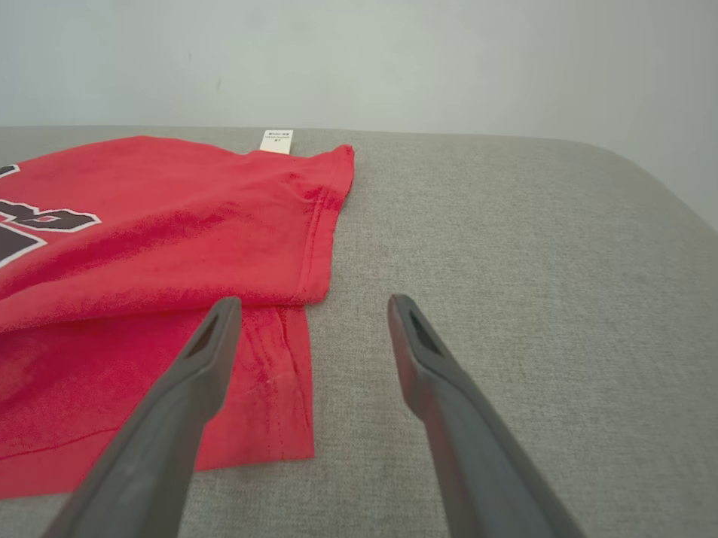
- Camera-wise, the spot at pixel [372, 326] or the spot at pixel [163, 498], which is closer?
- Comparing the spot at pixel [372, 326] with the spot at pixel [163, 498], the nearer to the camera is the spot at pixel [163, 498].
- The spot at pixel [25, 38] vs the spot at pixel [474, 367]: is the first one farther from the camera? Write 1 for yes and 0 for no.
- 1
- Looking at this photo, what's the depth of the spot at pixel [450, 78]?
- The spot at pixel [450, 78] lies at roughly 50.5 cm from the camera.
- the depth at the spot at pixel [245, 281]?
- In this image, the depth of the spot at pixel [245, 281] is roughly 17.9 cm.
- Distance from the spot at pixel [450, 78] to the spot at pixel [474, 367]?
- The vector from the spot at pixel [474, 367] to the spot at pixel [450, 78] has a length of 44.5 cm.
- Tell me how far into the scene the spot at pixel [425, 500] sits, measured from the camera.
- The distance between the lens and the spot at pixel [425, 500] is 13.6 cm.
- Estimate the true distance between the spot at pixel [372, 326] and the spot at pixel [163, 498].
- Going straight from the spot at pixel [372, 326] to the spot at pixel [163, 498] covers 13.7 cm.
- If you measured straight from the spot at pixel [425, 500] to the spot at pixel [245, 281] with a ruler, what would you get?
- The spot at pixel [425, 500] and the spot at pixel [245, 281] sit about 12.4 cm from each other.
